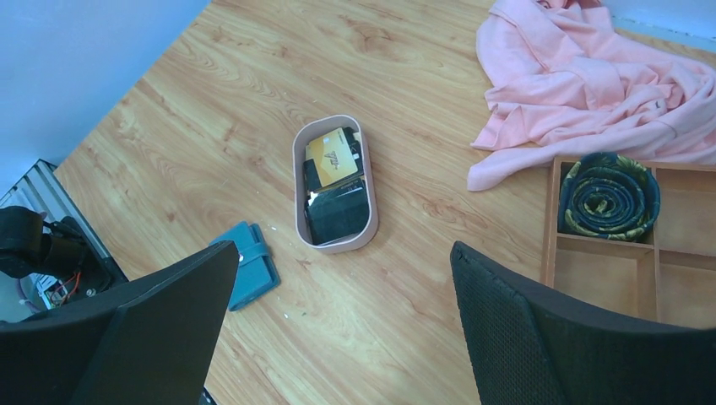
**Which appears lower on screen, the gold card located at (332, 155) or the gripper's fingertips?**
the gripper's fingertips

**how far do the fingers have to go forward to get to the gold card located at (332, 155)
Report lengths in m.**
0.298

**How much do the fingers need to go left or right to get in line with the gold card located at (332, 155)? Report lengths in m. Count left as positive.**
+0.027

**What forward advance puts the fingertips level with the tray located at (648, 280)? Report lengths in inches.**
3.2

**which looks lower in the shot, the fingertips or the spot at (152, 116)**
the fingertips

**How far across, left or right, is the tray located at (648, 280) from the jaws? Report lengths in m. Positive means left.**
-0.281

